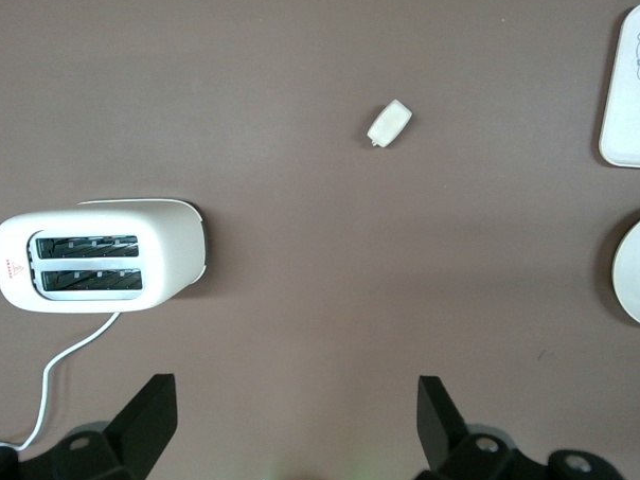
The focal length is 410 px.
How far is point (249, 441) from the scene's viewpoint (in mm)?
703

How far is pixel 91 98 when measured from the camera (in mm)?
623

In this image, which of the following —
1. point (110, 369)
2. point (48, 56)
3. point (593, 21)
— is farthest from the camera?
point (110, 369)

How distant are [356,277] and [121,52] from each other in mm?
490

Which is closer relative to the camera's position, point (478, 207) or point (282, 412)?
point (478, 207)

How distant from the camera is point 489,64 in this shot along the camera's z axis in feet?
1.938

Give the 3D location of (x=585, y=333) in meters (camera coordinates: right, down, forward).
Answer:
(0.425, 0.149, 0.647)

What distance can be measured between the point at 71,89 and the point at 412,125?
518 mm

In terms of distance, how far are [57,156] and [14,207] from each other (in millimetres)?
113

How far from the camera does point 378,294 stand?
65.1 cm

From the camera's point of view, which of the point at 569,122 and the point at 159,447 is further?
the point at 569,122

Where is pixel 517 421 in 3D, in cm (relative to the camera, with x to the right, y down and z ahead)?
(33.0, 30.3, 67.5)

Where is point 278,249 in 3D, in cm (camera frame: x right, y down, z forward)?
(-6.6, 1.5, 64.7)

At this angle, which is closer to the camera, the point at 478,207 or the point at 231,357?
the point at 478,207

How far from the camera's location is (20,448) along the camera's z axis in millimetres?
719

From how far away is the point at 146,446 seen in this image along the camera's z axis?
0.415ft

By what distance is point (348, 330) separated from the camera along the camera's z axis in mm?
663

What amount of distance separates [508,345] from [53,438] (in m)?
0.799

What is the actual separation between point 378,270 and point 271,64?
1.147ft

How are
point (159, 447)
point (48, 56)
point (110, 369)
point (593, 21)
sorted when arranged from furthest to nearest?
point (110, 369) > point (48, 56) > point (593, 21) > point (159, 447)

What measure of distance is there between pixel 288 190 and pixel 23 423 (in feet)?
2.049

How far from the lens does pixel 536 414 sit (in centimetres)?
67.2

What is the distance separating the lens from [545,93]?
23.37 inches
